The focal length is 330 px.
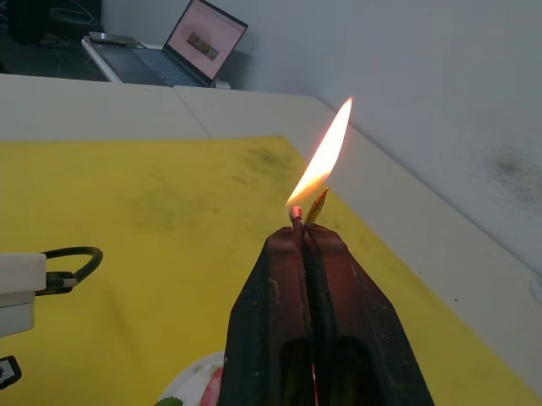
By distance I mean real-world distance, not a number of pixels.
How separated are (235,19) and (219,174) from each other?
735mm

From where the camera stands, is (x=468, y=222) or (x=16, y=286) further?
(x=468, y=222)

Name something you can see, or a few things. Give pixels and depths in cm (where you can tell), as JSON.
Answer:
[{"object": "match", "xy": [295, 216], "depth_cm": 10.6}, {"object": "flame", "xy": [326, 156]}, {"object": "thin golden candle", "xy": [318, 205]}, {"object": "laptop", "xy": [207, 43], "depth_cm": 98.0}]

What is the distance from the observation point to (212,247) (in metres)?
0.31

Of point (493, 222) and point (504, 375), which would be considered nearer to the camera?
point (504, 375)

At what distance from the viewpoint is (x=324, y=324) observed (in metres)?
0.06

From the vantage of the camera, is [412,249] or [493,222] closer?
[412,249]

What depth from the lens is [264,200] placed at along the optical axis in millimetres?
392

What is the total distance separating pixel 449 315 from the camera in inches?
13.77

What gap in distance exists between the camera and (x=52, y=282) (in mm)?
151

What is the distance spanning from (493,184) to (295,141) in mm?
338

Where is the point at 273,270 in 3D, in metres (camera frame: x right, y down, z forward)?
(0.001, 0.015, 0.070)

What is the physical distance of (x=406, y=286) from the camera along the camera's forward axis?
1.183ft

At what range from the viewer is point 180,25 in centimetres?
109.4

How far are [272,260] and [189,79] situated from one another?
3.248ft

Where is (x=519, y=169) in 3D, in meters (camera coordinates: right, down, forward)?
(0.394, -0.048, 0.509)

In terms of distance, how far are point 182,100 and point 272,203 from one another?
0.28 metres

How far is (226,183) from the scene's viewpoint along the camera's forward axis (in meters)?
0.40
